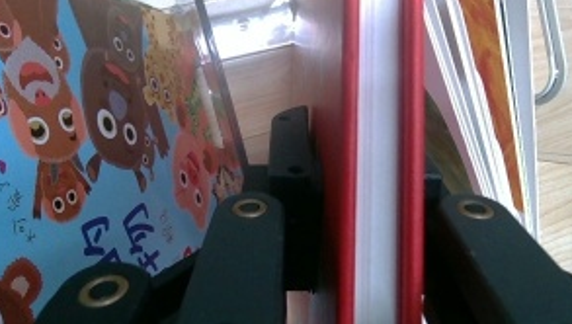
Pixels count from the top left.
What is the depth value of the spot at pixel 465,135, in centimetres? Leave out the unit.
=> 18.5
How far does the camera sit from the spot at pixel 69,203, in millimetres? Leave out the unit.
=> 134
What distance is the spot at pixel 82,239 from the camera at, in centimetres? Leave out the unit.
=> 13.7
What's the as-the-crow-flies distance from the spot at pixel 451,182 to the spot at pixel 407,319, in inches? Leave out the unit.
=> 6.1
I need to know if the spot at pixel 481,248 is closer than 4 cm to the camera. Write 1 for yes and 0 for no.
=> 0
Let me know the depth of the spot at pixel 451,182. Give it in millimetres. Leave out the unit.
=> 207
